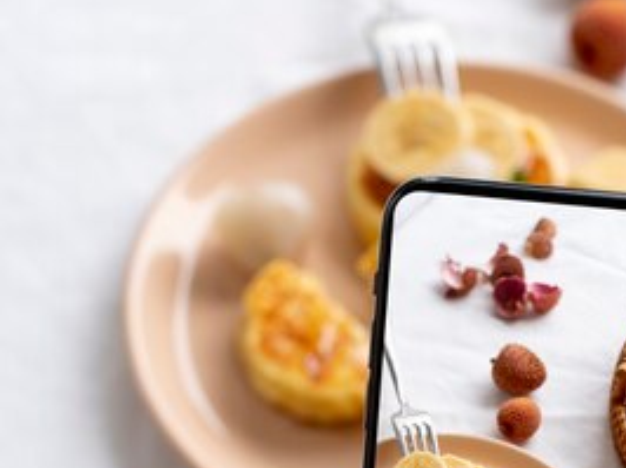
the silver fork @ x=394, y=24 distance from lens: 0.943 m
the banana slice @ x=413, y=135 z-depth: 0.896 m
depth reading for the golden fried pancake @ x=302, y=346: 0.862 m
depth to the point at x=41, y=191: 0.925 m
